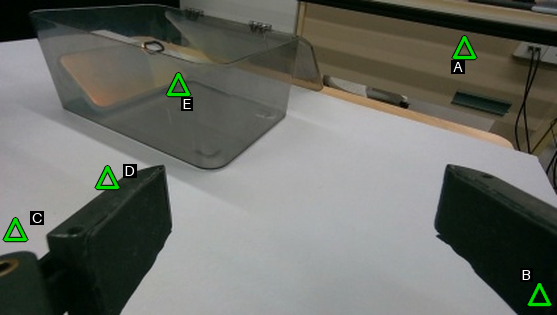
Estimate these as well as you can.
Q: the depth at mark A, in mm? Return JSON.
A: {"answer_mm": 1148}
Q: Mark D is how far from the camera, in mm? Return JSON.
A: {"answer_mm": 237}
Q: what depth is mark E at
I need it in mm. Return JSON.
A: {"answer_mm": 222}
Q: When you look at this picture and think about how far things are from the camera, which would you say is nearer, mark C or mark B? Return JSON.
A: {"answer": "mark B"}
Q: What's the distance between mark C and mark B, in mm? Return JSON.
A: {"answer_mm": 262}
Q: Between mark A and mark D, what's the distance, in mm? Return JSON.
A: {"answer_mm": 1359}
